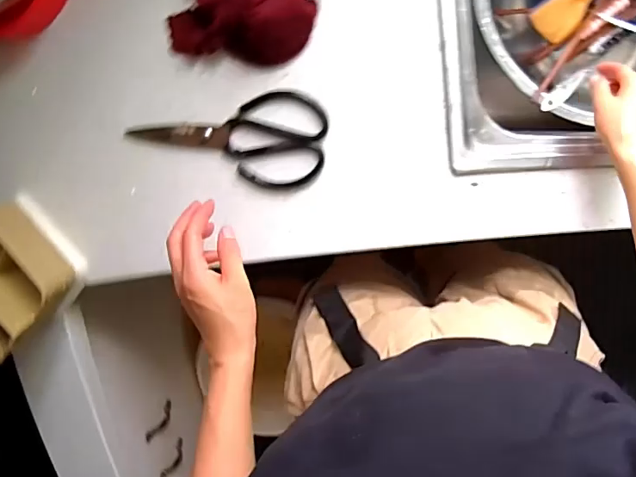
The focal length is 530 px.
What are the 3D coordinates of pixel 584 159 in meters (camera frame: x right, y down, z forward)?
(0.292, -0.095, 0.534)

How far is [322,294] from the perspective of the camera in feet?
2.102

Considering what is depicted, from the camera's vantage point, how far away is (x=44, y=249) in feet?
1.794

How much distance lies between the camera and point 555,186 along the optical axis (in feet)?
1.769

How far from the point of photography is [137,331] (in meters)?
1.047

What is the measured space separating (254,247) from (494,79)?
0.434 m

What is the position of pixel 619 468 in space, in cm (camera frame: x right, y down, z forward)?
(11.8, 9.2, 17.3)

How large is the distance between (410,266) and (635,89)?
0.407 meters

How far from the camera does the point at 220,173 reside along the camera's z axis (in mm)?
565

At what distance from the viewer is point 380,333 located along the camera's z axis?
465 millimetres

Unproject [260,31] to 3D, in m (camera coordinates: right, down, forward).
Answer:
(-0.062, -0.198, 0.482)

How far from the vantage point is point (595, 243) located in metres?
0.838

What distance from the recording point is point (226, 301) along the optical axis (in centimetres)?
45.2

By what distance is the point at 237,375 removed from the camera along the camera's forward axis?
0.440m
